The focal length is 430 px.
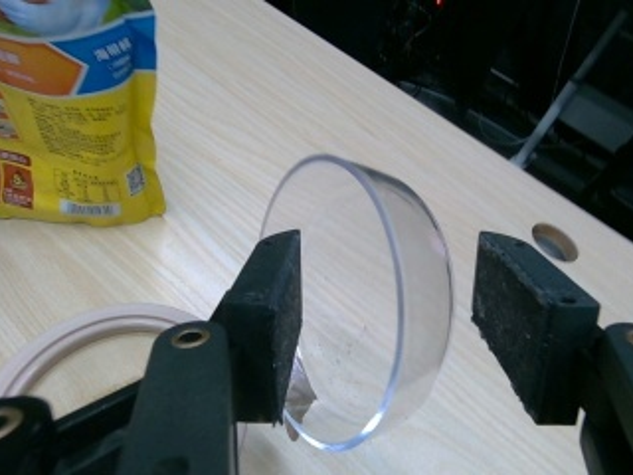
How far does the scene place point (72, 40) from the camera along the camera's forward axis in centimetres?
20.5

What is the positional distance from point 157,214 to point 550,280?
28.6 centimetres

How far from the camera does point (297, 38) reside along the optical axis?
555 millimetres

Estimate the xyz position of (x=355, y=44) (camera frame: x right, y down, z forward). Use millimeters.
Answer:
(151, -742, 1641)

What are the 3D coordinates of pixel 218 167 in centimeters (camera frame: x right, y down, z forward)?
(-8.0, -5.8, 36.4)

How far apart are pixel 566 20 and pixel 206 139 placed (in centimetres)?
169.1

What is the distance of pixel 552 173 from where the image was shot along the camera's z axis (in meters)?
1.635

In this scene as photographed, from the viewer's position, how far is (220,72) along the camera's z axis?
46.0cm

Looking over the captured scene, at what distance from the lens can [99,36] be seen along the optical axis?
0.208m

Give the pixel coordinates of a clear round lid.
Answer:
(368, 297)

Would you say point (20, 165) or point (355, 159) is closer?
point (20, 165)

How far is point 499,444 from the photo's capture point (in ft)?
0.844

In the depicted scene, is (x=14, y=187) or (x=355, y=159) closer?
(x=14, y=187)

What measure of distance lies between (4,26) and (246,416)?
0.211 meters

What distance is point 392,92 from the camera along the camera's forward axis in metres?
0.522

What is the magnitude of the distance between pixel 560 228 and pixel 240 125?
0.334m

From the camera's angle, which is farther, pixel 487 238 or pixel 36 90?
pixel 36 90

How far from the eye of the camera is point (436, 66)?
185.3 cm
